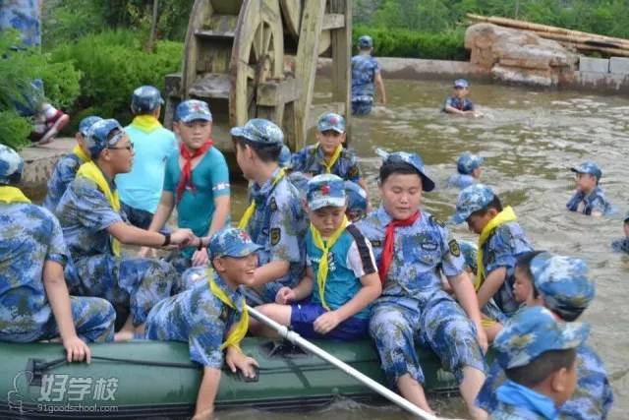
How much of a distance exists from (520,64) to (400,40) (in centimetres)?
318

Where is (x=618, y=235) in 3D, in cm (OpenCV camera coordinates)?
(304, 26, 1062)

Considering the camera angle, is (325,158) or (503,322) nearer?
(503,322)

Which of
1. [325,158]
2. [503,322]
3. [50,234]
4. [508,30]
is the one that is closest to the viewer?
[50,234]

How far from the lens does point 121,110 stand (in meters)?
12.1

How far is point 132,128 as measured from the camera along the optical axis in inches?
310

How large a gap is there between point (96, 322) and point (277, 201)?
4.03 ft

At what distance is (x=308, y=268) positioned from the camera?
20.0 feet

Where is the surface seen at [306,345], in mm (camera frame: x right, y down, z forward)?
(-44, 720, 5645)

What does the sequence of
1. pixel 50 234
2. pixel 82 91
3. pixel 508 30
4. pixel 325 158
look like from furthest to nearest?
pixel 508 30 → pixel 82 91 → pixel 325 158 → pixel 50 234

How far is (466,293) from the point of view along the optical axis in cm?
591

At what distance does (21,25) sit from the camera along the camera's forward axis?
10.8 meters

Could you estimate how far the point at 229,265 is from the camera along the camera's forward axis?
5.38 m

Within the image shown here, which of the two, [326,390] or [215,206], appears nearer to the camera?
[326,390]

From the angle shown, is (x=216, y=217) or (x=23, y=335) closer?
(x=23, y=335)

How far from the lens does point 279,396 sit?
5773 millimetres

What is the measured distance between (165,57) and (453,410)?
8464mm

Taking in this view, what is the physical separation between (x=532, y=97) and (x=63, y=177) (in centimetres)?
1577

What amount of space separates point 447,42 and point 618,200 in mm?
12527

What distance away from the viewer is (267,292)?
634 centimetres

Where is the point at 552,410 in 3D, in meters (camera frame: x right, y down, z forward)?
(0.77, 0.65, 3.45)

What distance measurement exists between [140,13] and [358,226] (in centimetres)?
1348

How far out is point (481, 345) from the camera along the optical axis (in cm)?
580
